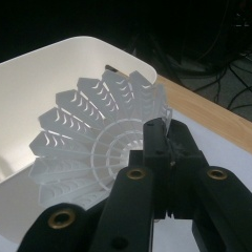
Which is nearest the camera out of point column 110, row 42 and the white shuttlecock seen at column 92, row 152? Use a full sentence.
Of point column 110, row 42 and the white shuttlecock seen at column 92, row 152, the one in front from the camera's view is the white shuttlecock seen at column 92, row 152.
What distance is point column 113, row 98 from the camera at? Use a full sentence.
Relative to the camera, point column 113, row 98 sits at a depth of 165 mm.
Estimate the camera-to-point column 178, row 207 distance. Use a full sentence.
Point column 178, row 207 sits 79 mm from the camera.
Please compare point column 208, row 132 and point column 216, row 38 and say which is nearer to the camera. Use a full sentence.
Between point column 208, row 132 and point column 216, row 38, the one that comes first in depth is point column 208, row 132.
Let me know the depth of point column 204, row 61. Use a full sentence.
Measured from the camera, point column 204, row 61 is 1604 mm away.
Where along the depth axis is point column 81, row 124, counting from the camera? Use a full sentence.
Along the camera's viewing axis, point column 81, row 124 is 164 mm out.
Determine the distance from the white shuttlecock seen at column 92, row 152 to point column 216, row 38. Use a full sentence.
The segment joining the white shuttlecock seen at column 92, row 152 and point column 216, row 38 has a length of 1501 mm.
